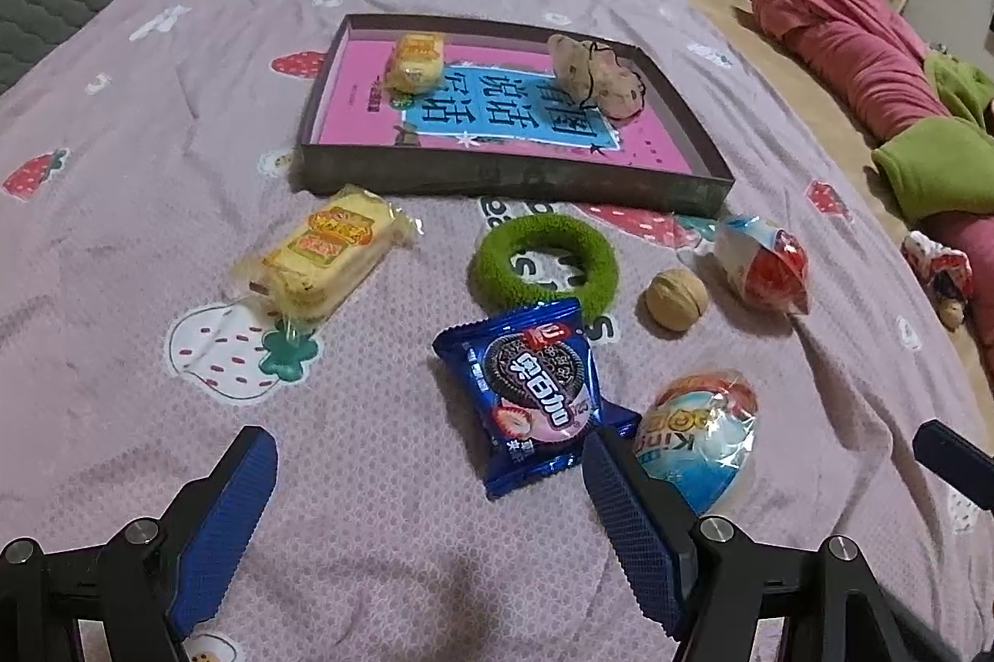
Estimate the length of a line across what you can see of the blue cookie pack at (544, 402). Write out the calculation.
True size ≈ 7.1 cm
Endpoints: (510, 311), (568, 467)
Size in pixels = sqrt((568 - 510)^2 + (467 - 311)^2) = 166 px
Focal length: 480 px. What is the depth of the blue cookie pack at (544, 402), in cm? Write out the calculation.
Depth = focal length * true size / size in pixels = 480 * 7.1 / 166 = 20.5 cm
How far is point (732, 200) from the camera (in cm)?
31.3
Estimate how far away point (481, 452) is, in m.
0.190
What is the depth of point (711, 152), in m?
0.318
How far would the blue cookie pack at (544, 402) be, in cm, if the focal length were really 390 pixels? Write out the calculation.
Depth = focal length * true size / size in pixels = 390 * 7.1 / 166 = 16.7 cm
